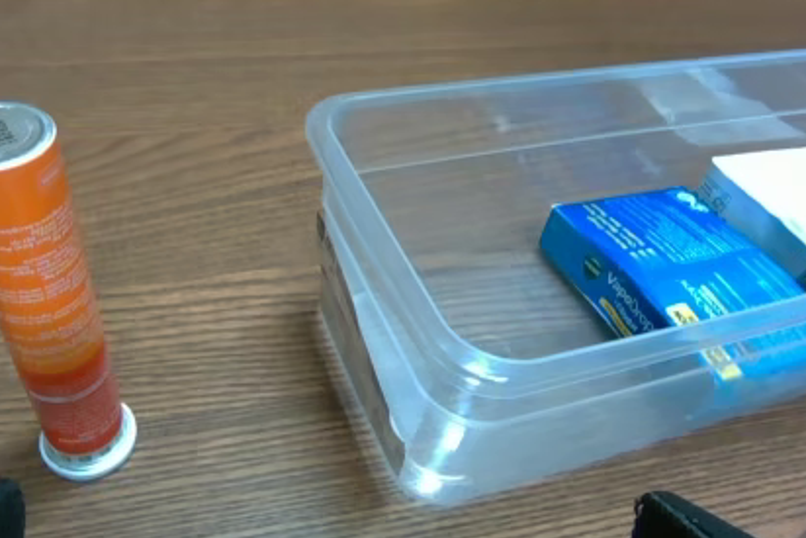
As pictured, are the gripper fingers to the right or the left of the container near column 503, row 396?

Left

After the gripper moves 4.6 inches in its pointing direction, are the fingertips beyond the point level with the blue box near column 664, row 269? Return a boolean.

False

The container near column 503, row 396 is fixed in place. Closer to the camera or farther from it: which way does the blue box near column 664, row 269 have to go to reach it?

Closer

